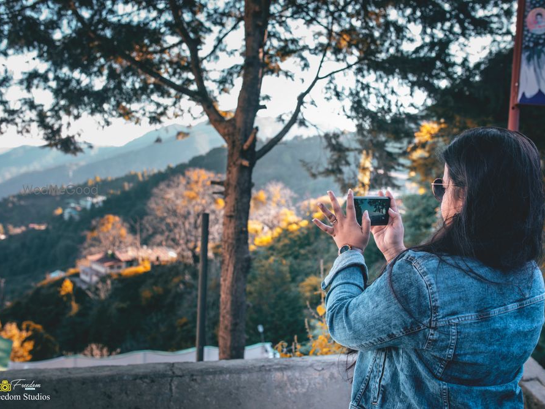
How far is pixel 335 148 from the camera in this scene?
538 centimetres

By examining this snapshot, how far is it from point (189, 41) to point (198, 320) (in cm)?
328

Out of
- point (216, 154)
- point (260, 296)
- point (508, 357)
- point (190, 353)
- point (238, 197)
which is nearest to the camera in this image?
point (508, 357)

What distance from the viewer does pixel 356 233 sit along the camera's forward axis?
106 centimetres

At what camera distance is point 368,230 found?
42.3 inches

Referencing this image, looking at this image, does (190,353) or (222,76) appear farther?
(190,353)

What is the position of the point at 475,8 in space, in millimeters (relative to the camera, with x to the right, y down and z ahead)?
(2550, -2457, 4501)

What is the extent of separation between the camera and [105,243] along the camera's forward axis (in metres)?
32.7

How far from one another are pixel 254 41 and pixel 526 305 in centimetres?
419

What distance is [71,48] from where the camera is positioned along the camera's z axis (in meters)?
4.34

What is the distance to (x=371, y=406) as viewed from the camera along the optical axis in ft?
3.22

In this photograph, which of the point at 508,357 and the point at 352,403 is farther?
the point at 352,403

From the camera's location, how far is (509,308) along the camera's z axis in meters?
0.82

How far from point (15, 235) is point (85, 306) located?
33312 millimetres

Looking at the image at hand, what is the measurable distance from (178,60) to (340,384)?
4.52 metres

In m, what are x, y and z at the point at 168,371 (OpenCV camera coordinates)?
(-0.62, 1.00, 2.17)

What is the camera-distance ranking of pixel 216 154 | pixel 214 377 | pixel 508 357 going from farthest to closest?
1. pixel 216 154
2. pixel 214 377
3. pixel 508 357

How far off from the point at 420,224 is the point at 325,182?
29.8 m

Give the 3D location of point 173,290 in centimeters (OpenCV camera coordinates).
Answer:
(-532, 463, 1968)

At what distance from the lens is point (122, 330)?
62.4 ft

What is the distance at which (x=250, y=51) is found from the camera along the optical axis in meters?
4.37

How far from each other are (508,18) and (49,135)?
6.26 m

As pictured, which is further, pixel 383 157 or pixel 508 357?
pixel 383 157
